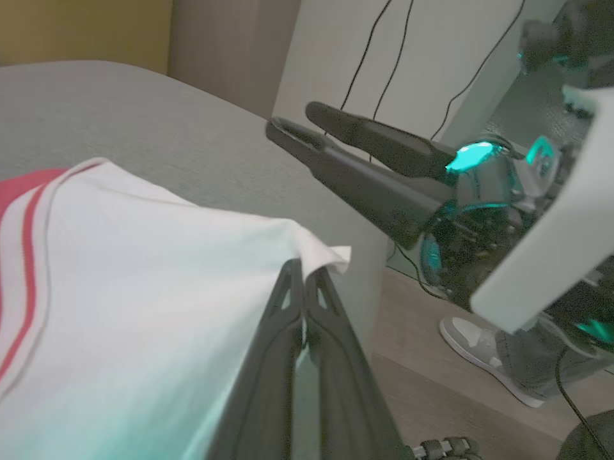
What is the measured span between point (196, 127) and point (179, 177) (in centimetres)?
13.1

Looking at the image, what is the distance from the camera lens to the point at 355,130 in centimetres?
16.5

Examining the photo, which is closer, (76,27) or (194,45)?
(76,27)

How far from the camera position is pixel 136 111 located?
374 millimetres

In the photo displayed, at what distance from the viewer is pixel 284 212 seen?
310 mm

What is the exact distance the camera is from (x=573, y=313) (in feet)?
0.348

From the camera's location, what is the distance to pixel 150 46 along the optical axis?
2.262 ft

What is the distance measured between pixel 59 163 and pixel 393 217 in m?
0.268

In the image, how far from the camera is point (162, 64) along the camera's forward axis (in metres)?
0.738

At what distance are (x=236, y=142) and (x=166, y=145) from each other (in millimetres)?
96

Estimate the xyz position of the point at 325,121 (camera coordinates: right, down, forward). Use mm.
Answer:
(10, -58, 172)

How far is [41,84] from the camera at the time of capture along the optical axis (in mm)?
357

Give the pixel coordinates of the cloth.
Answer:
(147, 287)

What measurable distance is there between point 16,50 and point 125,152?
0.411 meters

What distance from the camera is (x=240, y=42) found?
0.692 m

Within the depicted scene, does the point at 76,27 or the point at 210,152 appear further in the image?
the point at 76,27

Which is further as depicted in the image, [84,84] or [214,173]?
[84,84]

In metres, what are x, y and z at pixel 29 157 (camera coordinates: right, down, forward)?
(-0.217, -0.057, 0.237)
